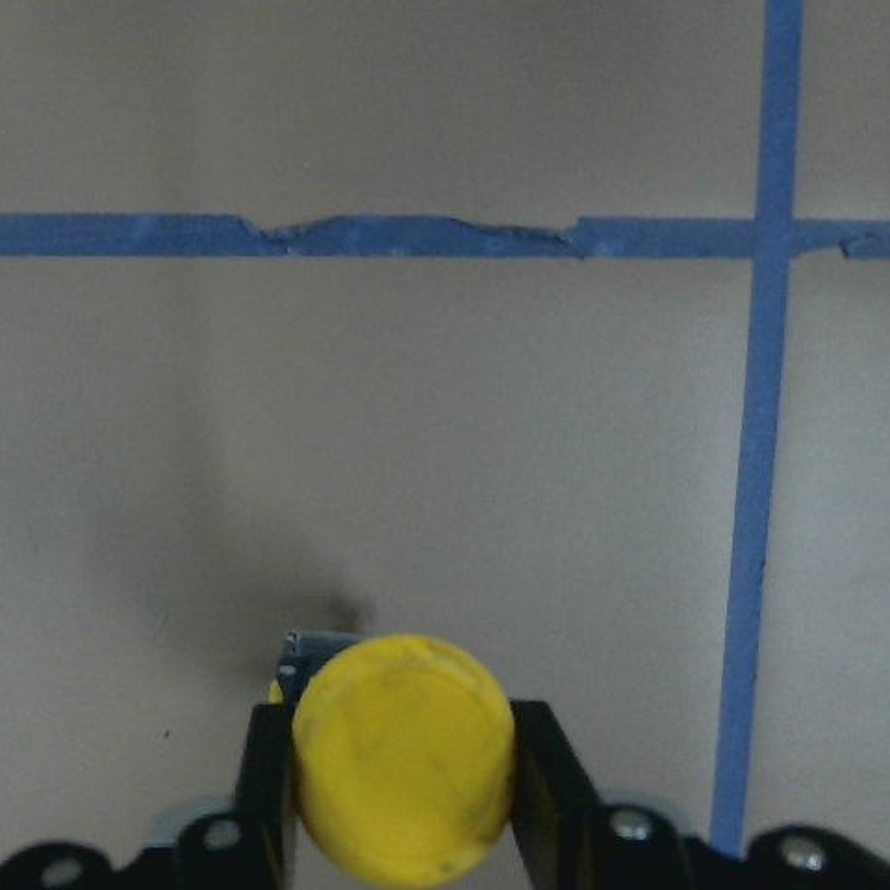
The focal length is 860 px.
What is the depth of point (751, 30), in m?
0.209
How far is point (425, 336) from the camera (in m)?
0.214
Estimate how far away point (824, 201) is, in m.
0.217
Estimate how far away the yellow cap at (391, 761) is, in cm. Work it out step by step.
Real span ≈ 3.4 cm
Edge pixels: (297, 761), (512, 761)
Apparent span = 512 - 297 = 215 px
Distance from the camera = focal length × real span / apparent span = 860 × 3.4 / 215 = 13.6 cm
